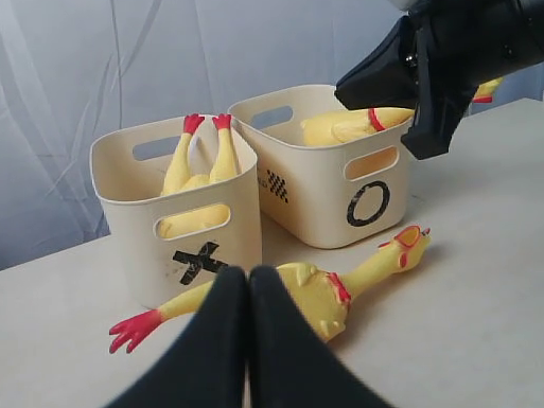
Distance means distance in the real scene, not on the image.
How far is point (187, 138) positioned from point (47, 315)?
0.266 meters

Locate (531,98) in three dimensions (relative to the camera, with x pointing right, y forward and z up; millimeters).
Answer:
(572, 1181, 236)

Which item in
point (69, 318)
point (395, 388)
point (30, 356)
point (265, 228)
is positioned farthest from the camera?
point (265, 228)

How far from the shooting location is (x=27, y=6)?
0.700 meters

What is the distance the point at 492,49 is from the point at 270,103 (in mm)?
488

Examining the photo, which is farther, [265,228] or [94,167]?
[265,228]

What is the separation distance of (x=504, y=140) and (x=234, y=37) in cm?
48.4

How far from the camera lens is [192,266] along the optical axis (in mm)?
558

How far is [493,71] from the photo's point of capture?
350mm

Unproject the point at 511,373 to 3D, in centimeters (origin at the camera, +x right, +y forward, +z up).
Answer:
(20.2, 47.0, -14.2)

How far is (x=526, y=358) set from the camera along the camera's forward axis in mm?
483

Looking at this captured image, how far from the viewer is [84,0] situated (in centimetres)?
72.5

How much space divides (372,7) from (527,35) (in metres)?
0.689

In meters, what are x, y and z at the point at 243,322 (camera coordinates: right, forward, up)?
(-0.005, 0.094, -0.021)

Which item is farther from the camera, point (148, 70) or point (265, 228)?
point (148, 70)

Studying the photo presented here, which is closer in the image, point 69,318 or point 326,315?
point 326,315

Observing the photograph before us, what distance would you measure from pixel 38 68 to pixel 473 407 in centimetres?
68.7

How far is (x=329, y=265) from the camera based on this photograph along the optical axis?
0.629 m

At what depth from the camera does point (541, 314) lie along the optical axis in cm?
53.0

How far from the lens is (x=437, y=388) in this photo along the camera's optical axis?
0.462 m

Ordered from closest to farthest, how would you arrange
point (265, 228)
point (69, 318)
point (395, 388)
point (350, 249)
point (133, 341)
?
1. point (133, 341)
2. point (395, 388)
3. point (69, 318)
4. point (350, 249)
5. point (265, 228)

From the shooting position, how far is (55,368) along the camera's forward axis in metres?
0.520
